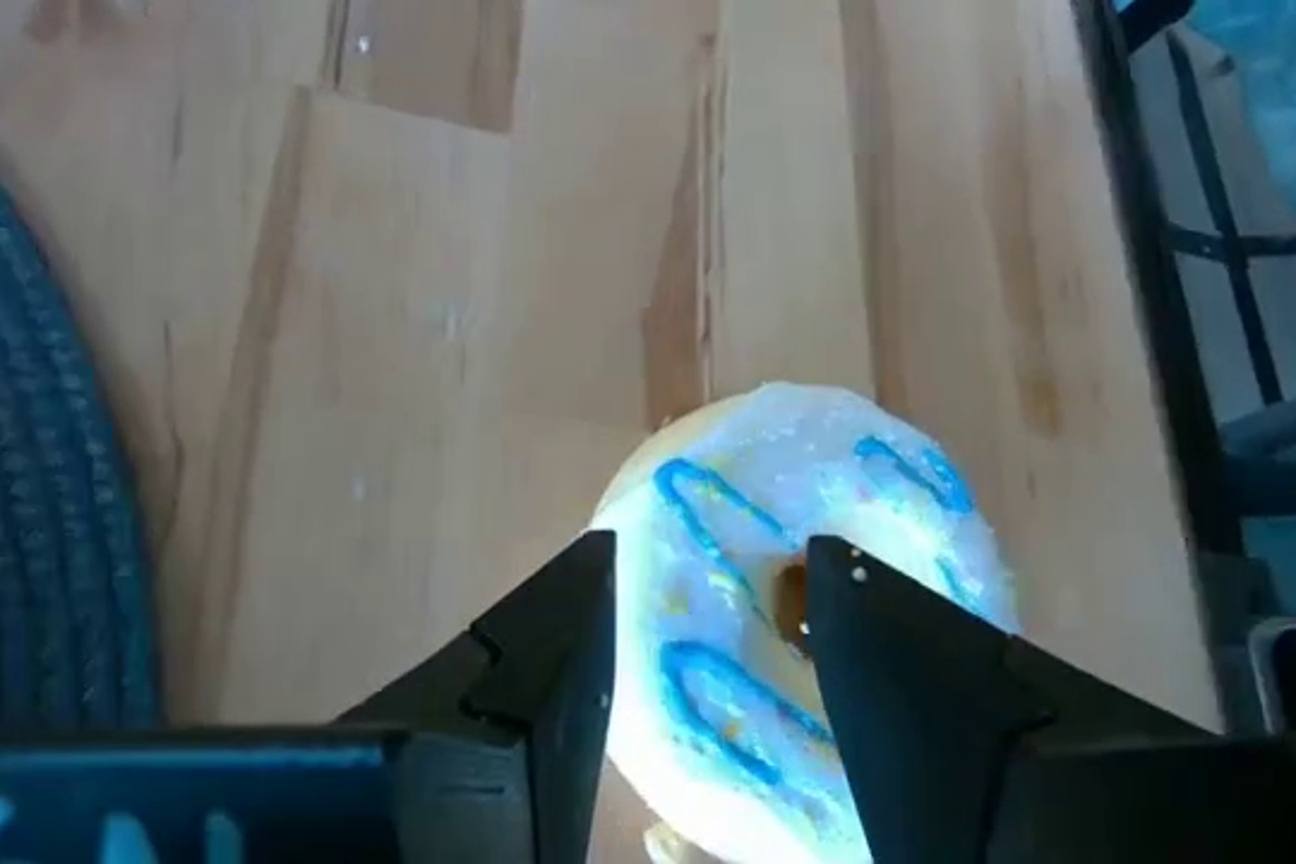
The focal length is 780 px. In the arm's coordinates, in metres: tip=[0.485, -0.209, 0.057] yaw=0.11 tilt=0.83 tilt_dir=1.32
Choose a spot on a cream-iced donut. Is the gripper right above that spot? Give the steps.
Cream-iced donut: pixel (790, 464)
Going straight down, the gripper lands at: (692, 594)
Offset right in the picture ~ 0.018 m
Offset up in the picture ~ 0.023 m
Picture right, in the arm's axes = (cos(yaw), sin(yaw)) = (cos(0.11), sin(0.11)) = (0.994, 0.110)
Picture up, in the arm's axes = (-sin(yaw), cos(yaw)) = (-0.110, 0.994)
Move = offset right * picture right + offset up * picture up = 0.018 * (0.994, 0.110) + 0.023 * (-0.110, 0.994) = (0.015, 0.025) m
Target = tip + move = (0.485, -0.209) + (0.015, 0.025) = (0.500, -0.184) m
Length of the move = sqrt(0.015**2 + 0.025**2) = 0.029 m
Lined up (within 0.02 m)? 0.029 >= 0.02, so no
